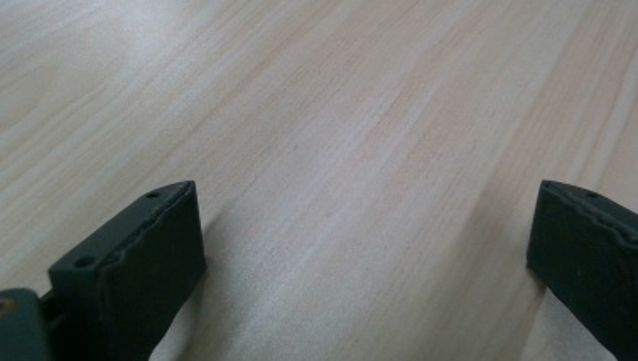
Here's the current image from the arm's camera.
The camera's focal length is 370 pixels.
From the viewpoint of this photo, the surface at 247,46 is 14.0 cm away.
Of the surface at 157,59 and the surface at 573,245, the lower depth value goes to the surface at 573,245.
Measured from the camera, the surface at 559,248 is 7.5 cm away.
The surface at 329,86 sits 13.0 cm from the camera.
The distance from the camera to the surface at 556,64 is 13.2 cm.
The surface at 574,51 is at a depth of 13.5 cm.
